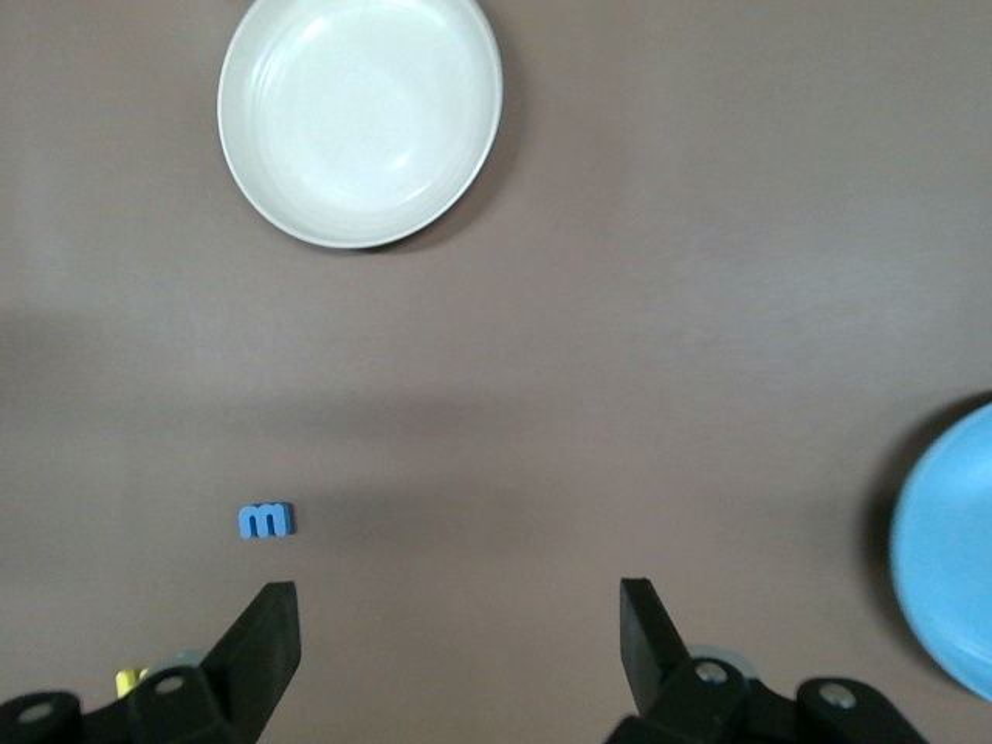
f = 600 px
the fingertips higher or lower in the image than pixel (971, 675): Higher
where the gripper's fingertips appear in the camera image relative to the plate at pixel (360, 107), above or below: Below
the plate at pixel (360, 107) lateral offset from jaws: Left by 8.4 cm
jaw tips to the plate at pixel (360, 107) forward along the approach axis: 28.3 cm
